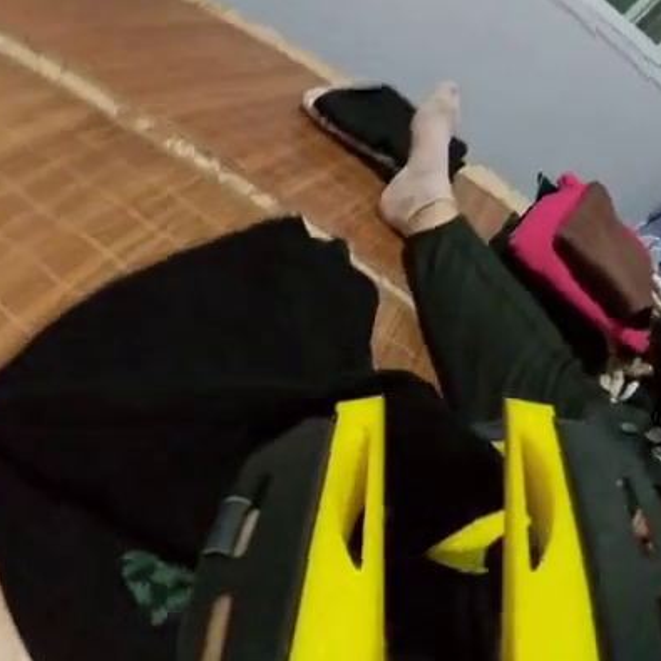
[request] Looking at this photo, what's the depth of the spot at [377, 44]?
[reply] 224.5 centimeters.
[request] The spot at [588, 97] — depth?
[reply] 201.1 centimeters.
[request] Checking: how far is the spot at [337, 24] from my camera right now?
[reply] 225.3 centimeters.
